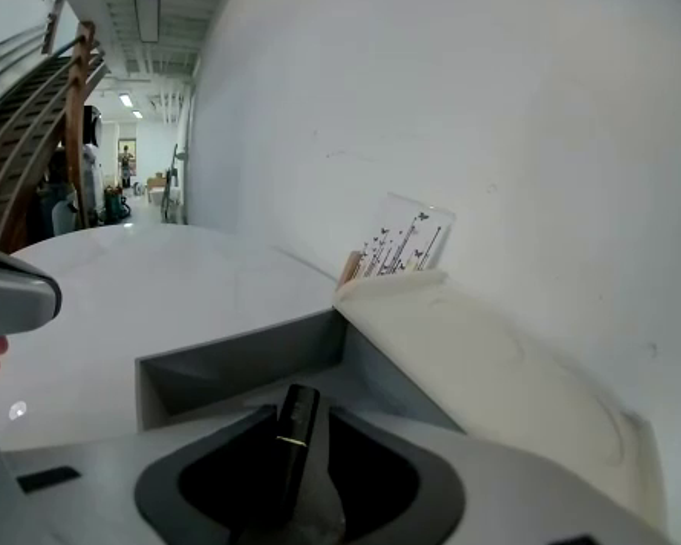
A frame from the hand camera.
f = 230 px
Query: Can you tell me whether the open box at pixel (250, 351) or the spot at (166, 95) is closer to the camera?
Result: The open box at pixel (250, 351).
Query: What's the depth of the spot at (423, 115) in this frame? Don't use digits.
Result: Twenty-three centimetres.
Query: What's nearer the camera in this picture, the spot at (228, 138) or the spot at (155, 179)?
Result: The spot at (228, 138).
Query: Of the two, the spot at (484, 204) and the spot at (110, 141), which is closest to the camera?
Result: The spot at (484, 204).
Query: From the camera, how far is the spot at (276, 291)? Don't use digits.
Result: Twenty-eight centimetres.
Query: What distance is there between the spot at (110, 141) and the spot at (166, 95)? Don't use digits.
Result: One hundred twenty-three centimetres.
